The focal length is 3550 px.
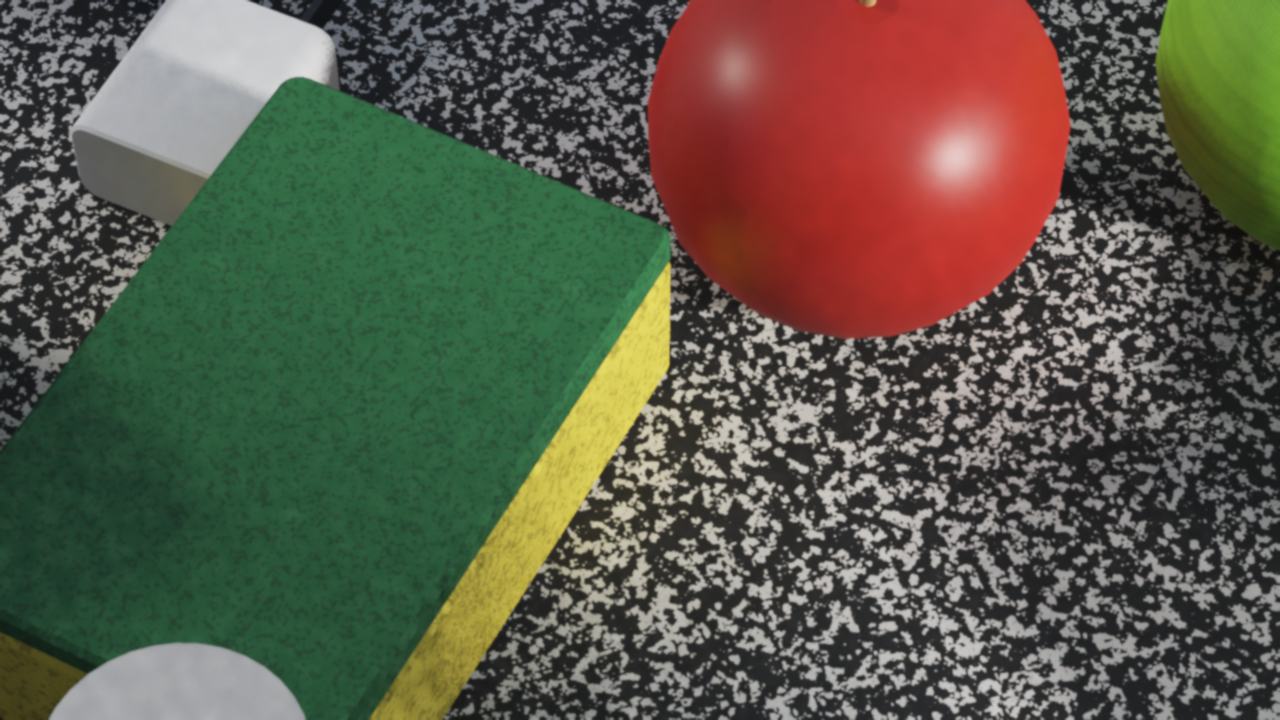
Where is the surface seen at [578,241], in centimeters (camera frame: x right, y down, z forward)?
(-0.9, -1.8, 54.1)

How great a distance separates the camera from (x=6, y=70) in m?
0.61

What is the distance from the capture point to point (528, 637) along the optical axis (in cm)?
54.1

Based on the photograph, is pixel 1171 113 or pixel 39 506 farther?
pixel 1171 113

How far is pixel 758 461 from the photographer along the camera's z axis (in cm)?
56.0

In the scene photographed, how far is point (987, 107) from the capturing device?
533 millimetres

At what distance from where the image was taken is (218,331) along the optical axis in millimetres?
531

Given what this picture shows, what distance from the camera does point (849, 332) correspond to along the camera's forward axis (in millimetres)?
551

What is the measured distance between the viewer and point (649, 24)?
0.61m

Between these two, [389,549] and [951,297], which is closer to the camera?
[389,549]

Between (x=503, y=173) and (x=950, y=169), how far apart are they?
0.229 feet

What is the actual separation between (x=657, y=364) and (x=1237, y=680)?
10.3cm

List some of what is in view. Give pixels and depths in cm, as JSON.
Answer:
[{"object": "charger", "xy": [193, 97], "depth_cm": 57.9}]

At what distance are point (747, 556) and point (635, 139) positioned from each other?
85 millimetres

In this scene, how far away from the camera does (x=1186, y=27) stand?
1.827 feet

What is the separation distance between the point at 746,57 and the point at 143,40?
4.37 inches

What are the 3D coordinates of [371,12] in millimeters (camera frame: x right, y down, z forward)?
(-46, -60, 614)
